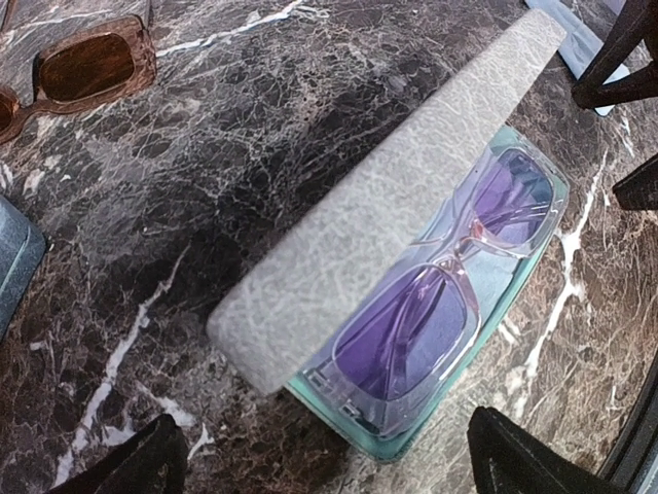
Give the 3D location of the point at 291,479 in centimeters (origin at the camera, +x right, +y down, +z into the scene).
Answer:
(-1.1, 9.2, 12.0)

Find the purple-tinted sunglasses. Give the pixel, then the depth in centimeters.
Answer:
(443, 279), 11.3 centimeters

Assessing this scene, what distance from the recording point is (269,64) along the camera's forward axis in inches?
6.70

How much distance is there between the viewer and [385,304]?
0.114 m

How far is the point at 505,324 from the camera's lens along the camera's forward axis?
0.483 feet

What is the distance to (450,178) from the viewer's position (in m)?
0.067

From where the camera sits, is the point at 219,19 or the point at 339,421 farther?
the point at 219,19

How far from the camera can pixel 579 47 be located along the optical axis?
0.219m

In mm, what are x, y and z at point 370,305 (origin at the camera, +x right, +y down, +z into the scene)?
(17, 19, 114)

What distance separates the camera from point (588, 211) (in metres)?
0.173

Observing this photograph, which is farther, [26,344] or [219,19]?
[219,19]

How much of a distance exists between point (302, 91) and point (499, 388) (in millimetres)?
172

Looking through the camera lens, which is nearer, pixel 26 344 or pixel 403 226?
pixel 403 226

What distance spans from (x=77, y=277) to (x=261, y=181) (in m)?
0.094

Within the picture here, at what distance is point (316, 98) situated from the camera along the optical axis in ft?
0.548

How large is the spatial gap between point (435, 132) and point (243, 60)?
14.3 centimetres

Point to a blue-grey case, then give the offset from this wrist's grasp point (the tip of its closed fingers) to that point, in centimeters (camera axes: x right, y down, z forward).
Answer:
(15, 257), offset (-13.1, -5.0, 1.8)

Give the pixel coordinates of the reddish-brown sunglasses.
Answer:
[86,63]

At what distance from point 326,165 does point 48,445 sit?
18.3 cm

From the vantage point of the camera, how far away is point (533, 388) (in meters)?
0.140
